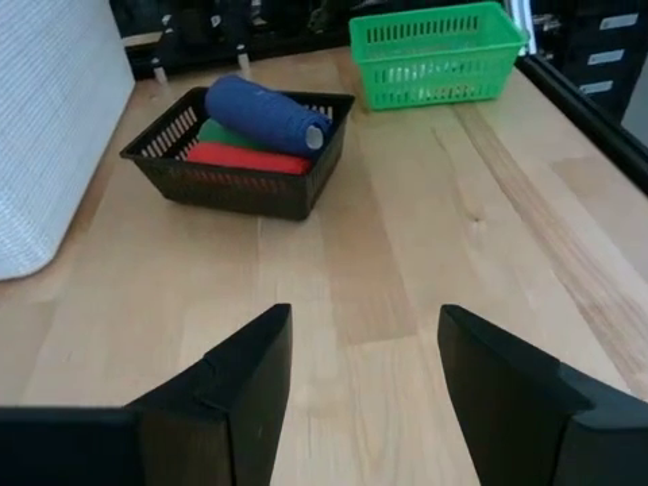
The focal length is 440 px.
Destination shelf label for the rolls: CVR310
Prompt: Give me the range from the camera to the green roll @ column 218, row 132.
Response: Around 36.4 centimeters

Prompt: Checking: how far is pixel column 62, row 374 from my camera right now?
Response: Around 25.5 centimeters

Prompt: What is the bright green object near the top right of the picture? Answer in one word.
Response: Basket

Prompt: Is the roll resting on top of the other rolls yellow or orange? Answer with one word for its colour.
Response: Blue

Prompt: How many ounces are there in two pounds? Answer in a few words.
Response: 32 ounces

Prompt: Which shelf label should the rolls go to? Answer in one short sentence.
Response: The rolls should go to the shelf labelled CVR310.

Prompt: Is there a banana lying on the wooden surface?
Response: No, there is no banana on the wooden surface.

Prompt: Let me know the depth of the red roll @ column 246, row 159.
Response: Around 33.4 centimeters

